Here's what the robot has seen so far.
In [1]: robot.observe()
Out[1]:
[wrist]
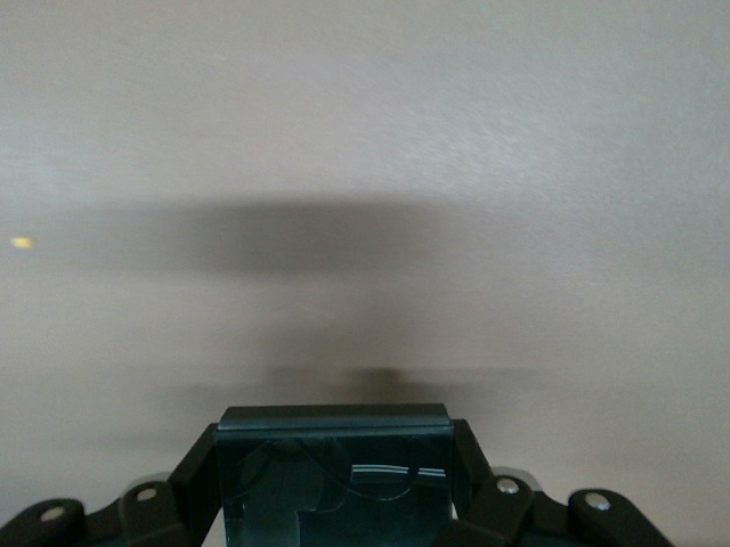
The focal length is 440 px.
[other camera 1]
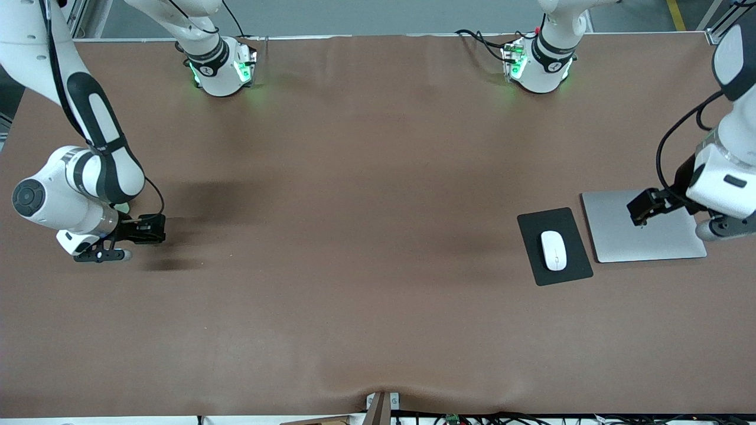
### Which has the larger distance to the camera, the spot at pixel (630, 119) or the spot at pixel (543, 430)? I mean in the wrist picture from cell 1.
the spot at pixel (543, 430)

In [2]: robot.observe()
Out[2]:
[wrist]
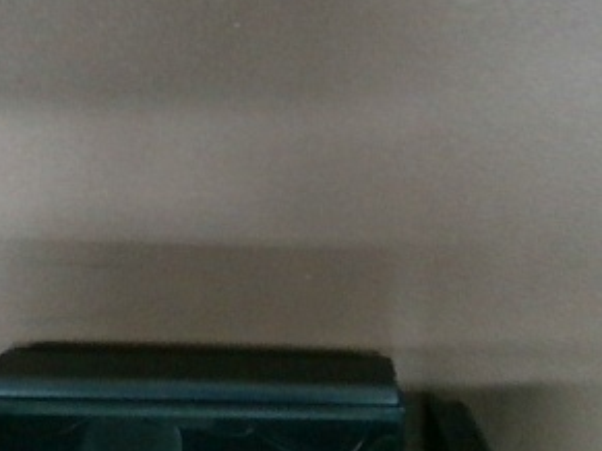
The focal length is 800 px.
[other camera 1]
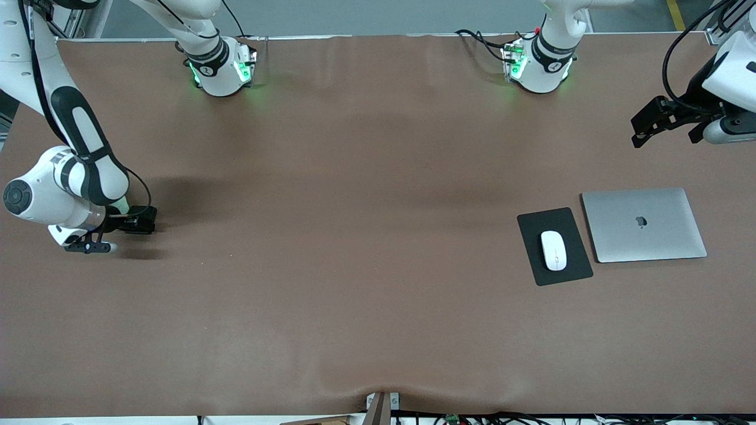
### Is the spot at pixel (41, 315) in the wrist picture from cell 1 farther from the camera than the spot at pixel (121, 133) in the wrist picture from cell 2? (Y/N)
Y

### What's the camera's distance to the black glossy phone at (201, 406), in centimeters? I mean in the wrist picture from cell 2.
13.7 centimeters

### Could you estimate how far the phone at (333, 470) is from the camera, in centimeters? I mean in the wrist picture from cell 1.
13.6 centimeters

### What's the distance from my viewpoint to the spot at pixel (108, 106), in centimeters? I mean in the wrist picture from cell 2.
13.2 centimeters

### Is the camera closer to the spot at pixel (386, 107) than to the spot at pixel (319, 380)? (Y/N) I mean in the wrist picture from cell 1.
Y

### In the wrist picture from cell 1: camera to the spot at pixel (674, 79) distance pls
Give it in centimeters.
15.6 centimeters

